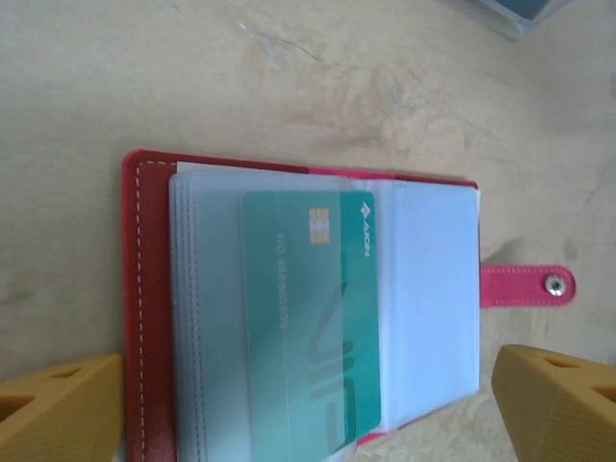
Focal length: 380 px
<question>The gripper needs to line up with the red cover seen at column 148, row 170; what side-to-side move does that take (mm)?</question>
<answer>39 to the left</answer>
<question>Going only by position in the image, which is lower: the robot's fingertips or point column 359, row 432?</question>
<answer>point column 359, row 432</answer>
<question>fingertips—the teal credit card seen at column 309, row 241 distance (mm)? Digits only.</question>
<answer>36</answer>
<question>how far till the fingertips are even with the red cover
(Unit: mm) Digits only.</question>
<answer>19</answer>
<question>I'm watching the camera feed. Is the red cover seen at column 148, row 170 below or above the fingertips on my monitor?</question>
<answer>above</answer>
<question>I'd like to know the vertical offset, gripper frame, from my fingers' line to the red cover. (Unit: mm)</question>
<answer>44 up</answer>
